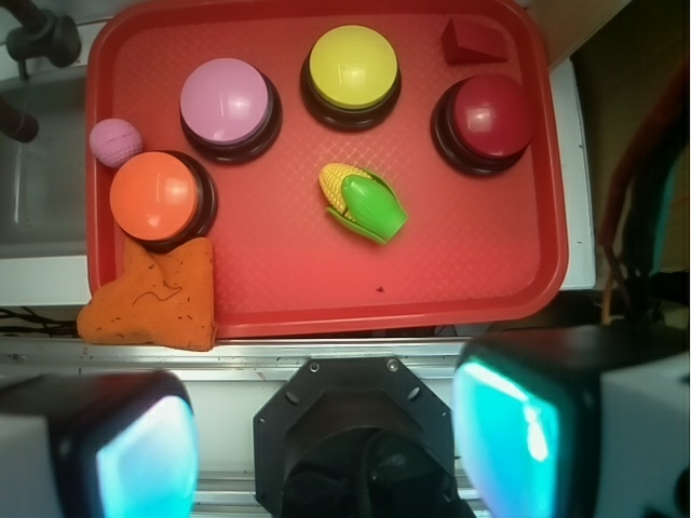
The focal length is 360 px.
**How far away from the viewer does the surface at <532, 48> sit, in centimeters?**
Around 31 cm.

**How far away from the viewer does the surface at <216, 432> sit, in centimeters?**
Around 29 cm.

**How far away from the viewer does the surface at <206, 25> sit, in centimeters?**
Around 31 cm.

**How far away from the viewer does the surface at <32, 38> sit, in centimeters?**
Around 27 cm.

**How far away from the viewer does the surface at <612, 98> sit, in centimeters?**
Around 29 cm.

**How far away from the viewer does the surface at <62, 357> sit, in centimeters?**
Around 29 cm.

